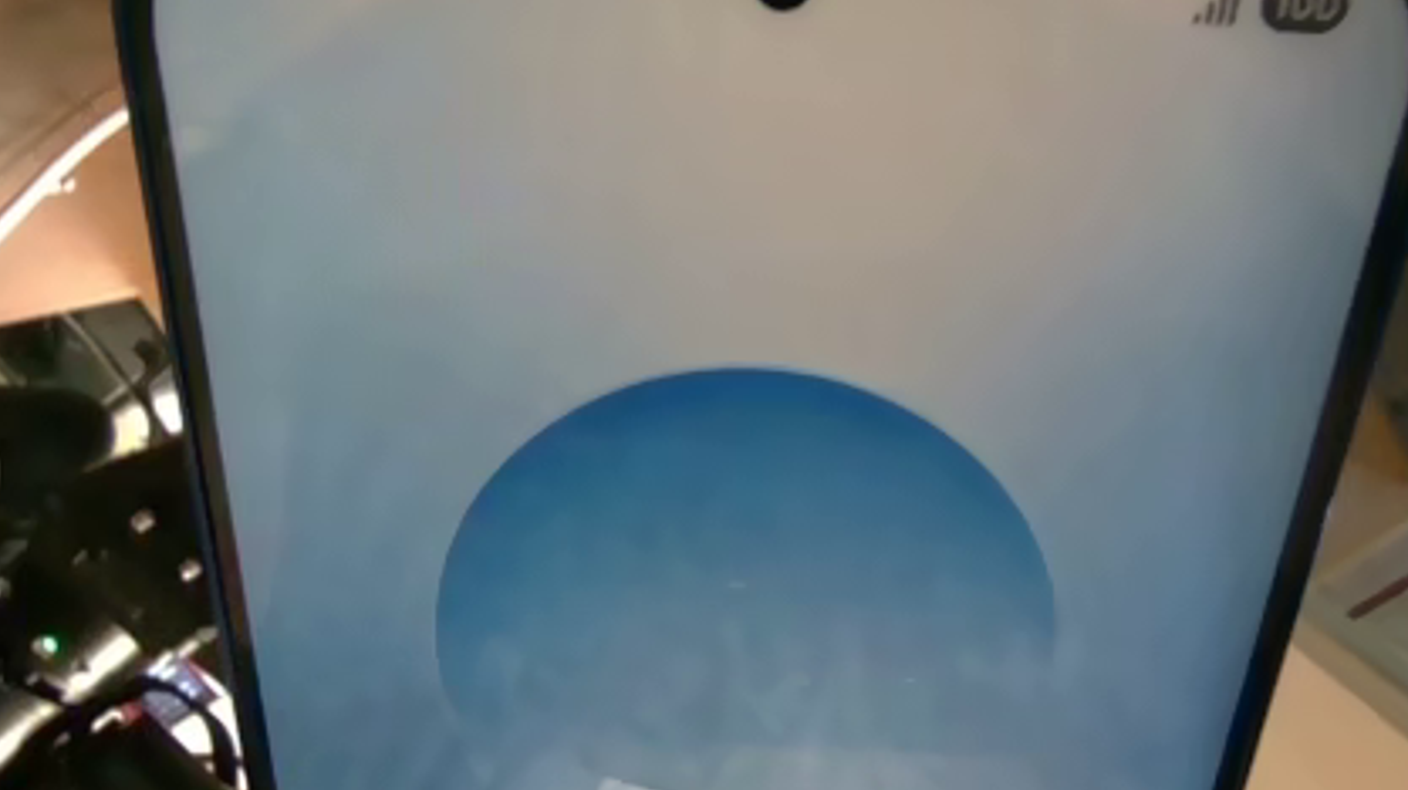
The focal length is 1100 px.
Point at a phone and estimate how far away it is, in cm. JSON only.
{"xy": [785, 231], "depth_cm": 6.8}
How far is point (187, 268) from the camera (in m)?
0.07
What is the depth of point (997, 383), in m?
0.07
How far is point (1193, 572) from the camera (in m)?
0.08
